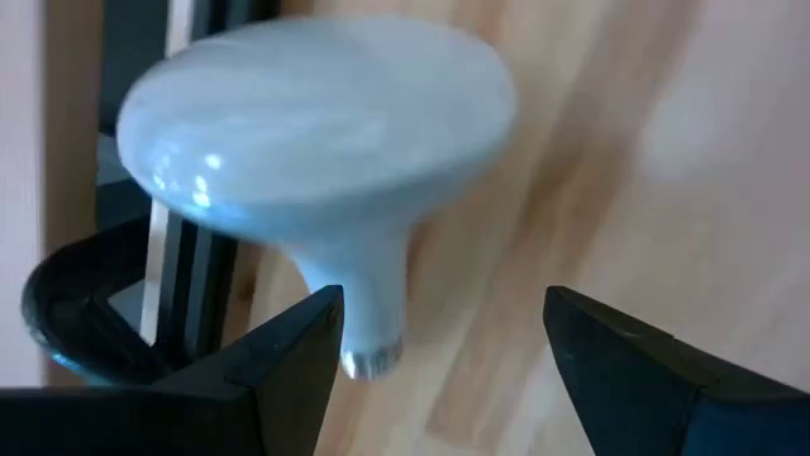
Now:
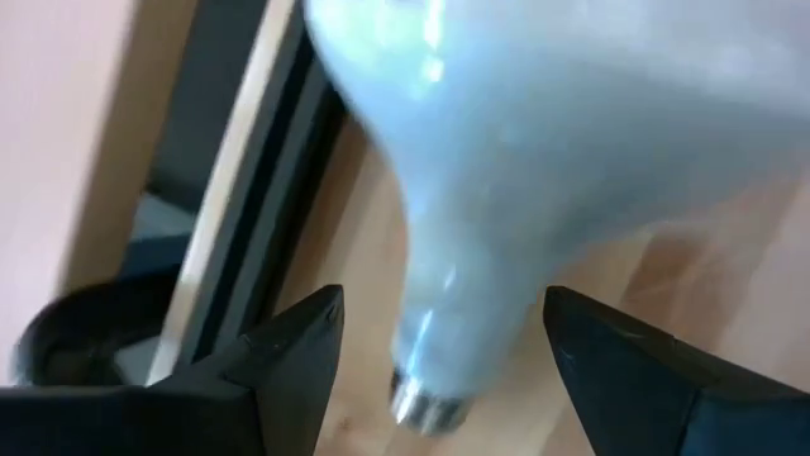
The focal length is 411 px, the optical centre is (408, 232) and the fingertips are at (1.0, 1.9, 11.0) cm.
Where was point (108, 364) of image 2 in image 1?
[103, 307]
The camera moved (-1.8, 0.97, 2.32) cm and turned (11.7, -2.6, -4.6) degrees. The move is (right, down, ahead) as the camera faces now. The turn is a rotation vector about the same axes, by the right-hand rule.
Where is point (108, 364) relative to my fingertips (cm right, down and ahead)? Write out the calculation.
Match in image 1: (103, 307)
Lens distortion: small
With the camera's turn undone = (103, 307) rotated by (-11.7, 2.6, 4.6) degrees = (107, 369)
Shift in y = 369 − 364 = 5 px, too small to triangulate
Depth ≈ 14.5 cm
Right of the camera = (x − centre x) × depth / focal length = (108 − 408) × 14.5 / 411 = -10.6 cm
Down from the camera = (y − centre y) × depth / focal length = (364 − 232) × 14.5 / 411 = 4.7 cm
From the fingertips = (right, down, depth) − fingertips = (-10.6, 4.7, 14.5) − (1.0, 1.9, 11.0) = (-11.6, 2.8, 3.5) cm
Between the fingers? no
